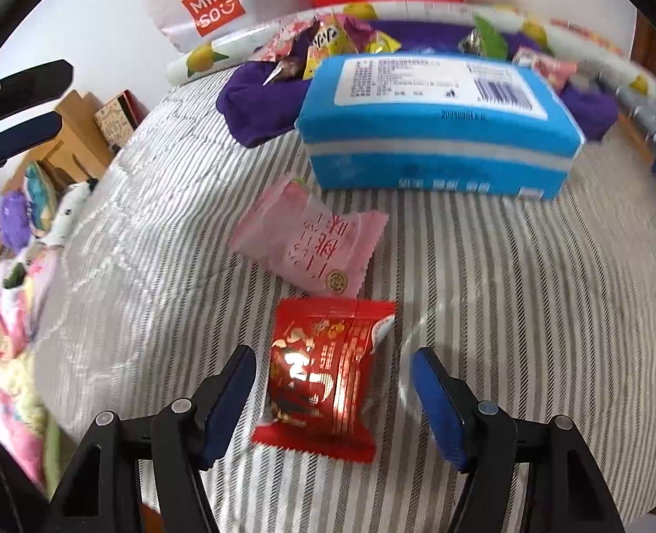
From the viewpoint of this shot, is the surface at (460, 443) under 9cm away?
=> yep
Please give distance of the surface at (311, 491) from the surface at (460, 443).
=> Around 7.8cm.
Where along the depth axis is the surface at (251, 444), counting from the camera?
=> 11.2cm or so.
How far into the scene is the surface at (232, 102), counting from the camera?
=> The surface at (232, 102) sits about 20.0cm away.
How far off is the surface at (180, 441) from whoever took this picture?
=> It's about 5.5cm away.
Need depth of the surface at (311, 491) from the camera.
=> Its depth is about 9.7cm.
